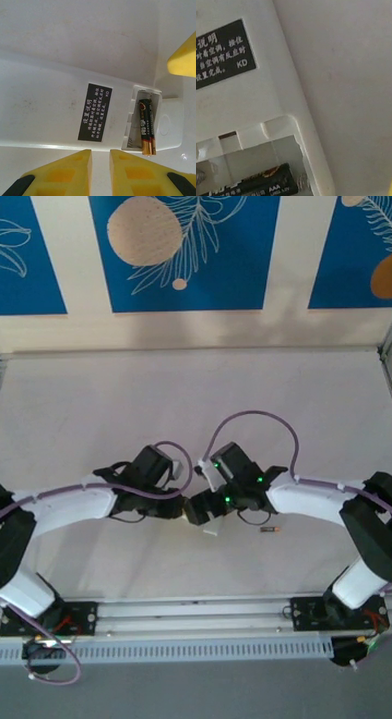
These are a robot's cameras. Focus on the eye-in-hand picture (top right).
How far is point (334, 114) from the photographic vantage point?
0.121m

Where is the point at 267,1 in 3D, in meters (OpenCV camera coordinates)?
(-0.009, -0.033, 0.111)

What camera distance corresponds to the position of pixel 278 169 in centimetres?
11.4

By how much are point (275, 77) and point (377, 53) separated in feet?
0.118

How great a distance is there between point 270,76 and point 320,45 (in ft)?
0.082

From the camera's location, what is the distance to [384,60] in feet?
0.381

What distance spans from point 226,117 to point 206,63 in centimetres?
1.9

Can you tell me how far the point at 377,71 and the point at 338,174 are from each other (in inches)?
1.48

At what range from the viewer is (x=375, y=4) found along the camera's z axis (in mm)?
116

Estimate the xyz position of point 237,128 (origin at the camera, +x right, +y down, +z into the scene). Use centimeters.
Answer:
(-1.8, 1.0, 11.0)

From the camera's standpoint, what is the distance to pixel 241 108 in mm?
109

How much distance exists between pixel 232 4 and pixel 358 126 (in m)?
0.059

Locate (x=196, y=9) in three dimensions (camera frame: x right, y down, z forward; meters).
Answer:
(-0.034, -0.030, 0.111)

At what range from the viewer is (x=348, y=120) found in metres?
0.120

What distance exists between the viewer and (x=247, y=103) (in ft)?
0.357

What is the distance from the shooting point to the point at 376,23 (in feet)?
0.381

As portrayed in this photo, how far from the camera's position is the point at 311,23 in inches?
4.77

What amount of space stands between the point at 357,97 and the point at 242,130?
0.040 meters
